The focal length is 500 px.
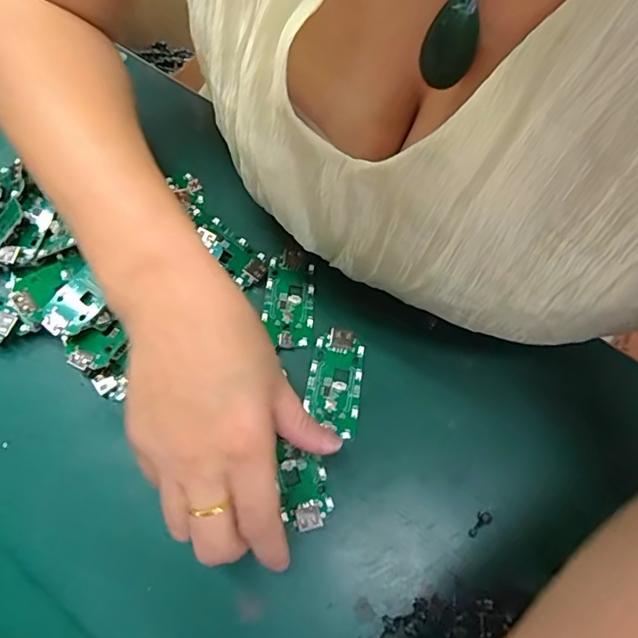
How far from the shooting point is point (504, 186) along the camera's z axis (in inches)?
6.38

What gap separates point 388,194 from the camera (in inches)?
6.99

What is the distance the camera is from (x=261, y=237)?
1.054 ft

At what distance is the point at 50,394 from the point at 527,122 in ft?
0.90

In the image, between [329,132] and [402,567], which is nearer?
[329,132]

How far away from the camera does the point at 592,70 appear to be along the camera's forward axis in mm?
132

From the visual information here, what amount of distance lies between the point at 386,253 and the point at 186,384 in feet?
0.32

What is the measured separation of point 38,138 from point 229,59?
0.10m

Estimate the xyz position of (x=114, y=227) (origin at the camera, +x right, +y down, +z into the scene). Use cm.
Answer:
(-8.9, -4.0, 21.1)

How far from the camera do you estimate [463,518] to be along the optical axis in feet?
0.90

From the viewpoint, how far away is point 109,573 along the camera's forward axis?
25.3cm

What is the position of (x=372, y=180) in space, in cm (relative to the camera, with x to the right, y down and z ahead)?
(1.9, -4.9, 17.7)

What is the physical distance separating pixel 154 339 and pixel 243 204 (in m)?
0.15

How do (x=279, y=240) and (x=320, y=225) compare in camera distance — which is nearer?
(x=320, y=225)

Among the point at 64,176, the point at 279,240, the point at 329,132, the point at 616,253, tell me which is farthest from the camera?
the point at 279,240

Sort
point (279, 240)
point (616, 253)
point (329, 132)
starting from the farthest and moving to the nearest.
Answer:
point (279, 240), point (329, 132), point (616, 253)

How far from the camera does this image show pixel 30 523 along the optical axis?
25.8 centimetres

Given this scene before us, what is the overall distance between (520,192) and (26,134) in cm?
22.3

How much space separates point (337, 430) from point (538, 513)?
0.374 ft

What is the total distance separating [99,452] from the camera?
27.4cm

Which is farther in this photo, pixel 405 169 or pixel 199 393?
pixel 199 393

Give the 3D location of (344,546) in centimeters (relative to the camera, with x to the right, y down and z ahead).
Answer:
(1.2, 11.8, 26.7)

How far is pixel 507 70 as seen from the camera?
0.14 meters
